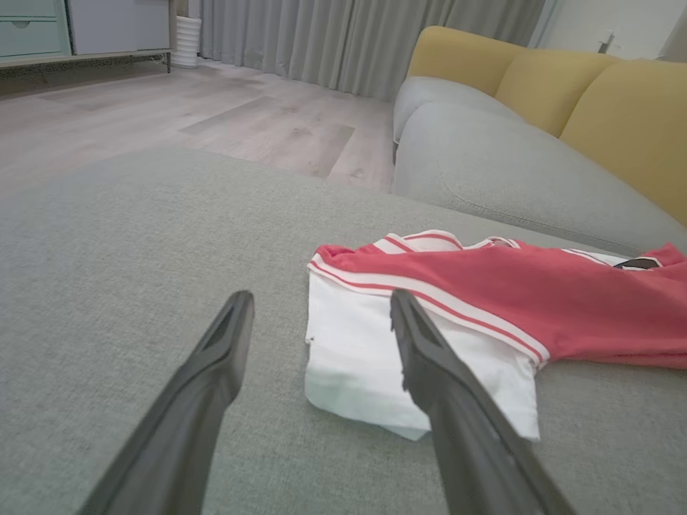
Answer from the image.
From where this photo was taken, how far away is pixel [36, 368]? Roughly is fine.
0.15 metres
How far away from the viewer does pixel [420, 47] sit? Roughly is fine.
2.54 metres
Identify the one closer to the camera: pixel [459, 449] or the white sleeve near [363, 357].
pixel [459, 449]
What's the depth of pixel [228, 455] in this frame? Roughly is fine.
0.14 metres
